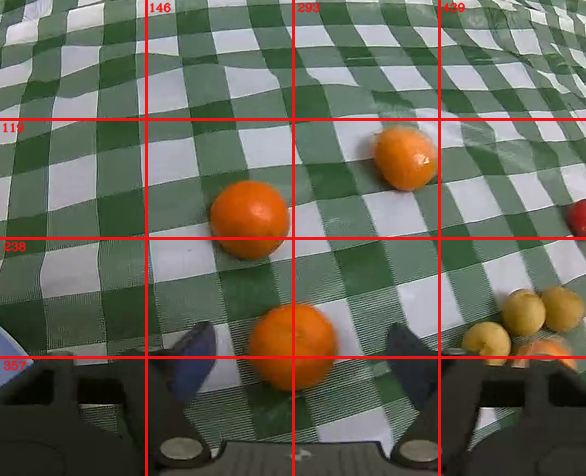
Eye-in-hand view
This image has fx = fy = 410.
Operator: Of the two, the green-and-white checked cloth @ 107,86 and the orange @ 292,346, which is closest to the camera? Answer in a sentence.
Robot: The orange is nearer.
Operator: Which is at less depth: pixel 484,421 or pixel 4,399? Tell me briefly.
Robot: Going with pixel 4,399.
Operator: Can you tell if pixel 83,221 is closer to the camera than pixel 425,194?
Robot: Yes.
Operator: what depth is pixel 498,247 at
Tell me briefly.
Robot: Roughly 22.6 cm.
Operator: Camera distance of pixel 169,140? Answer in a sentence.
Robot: The camera is 22.8 cm from pixel 169,140.
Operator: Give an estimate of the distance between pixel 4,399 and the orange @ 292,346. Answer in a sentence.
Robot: It comes to 11.2 cm.
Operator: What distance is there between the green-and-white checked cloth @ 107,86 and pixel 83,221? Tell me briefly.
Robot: About 10.3 cm apart.
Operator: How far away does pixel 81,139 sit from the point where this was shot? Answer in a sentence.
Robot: It's 22.2 cm away.
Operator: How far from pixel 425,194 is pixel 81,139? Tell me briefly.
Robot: Looks like 21.4 cm.
